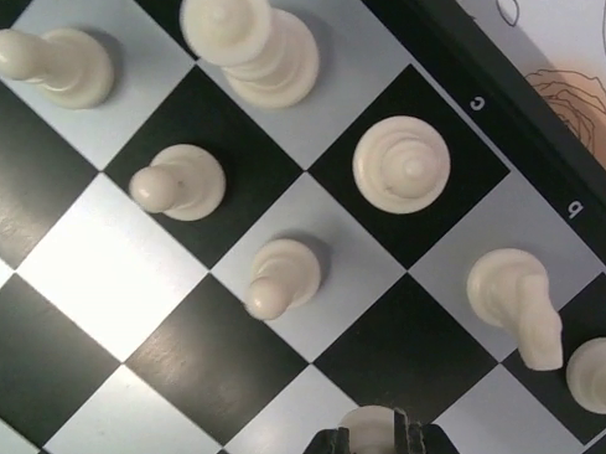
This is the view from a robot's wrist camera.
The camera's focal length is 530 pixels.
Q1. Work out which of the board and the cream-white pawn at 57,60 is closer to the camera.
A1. The cream-white pawn.

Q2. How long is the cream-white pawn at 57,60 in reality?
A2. 0.022 m.

